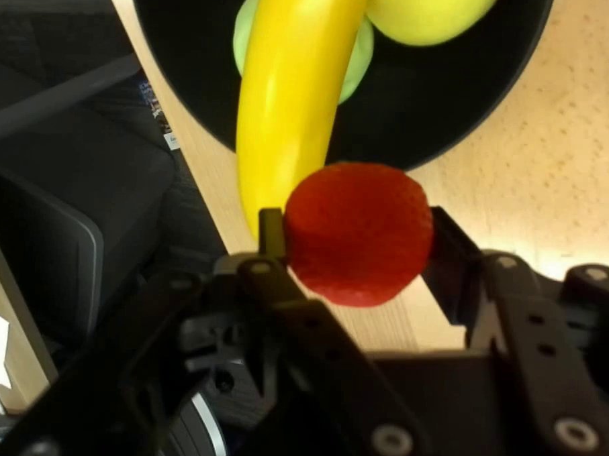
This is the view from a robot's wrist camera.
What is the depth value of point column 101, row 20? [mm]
Measured from the camera, point column 101, row 20 is 1310mm away.
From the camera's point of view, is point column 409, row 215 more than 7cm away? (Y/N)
Y
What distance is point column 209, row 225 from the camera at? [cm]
The z-distance from the camera to point column 209, row 225 is 155.5cm.
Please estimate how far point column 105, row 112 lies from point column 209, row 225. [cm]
The distance of point column 105, row 112 from point column 209, row 225 is about 46.7cm.
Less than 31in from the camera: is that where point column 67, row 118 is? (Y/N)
N
